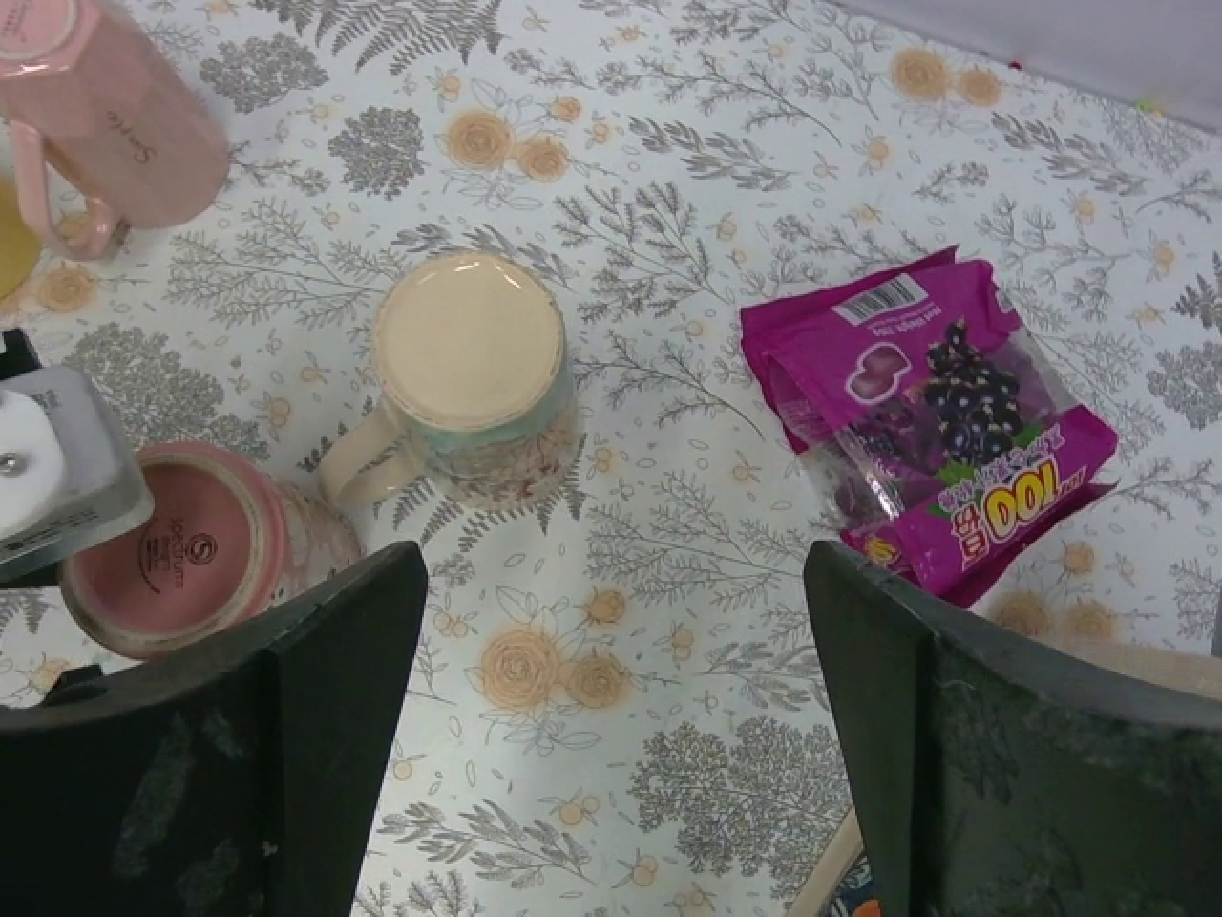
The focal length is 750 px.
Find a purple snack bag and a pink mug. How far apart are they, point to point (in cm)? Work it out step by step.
Purple snack bag: pixel (905, 371), depth ≈ 36.5 cm
Pink mug: pixel (100, 109), depth ≈ 34.9 cm
Difference across the image ≈ 40.4 cm
Depth difference = 36.5 − 34.9 = 1.6 cm
Straight-line distance = √(difference across the image² + depth difference²) = √(40.4² + 1.6²) = 40.4 cm
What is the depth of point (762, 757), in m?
0.395
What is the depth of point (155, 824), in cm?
6.5
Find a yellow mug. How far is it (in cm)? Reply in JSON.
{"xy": [20, 243], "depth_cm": 40.8}
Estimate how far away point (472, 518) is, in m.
0.412
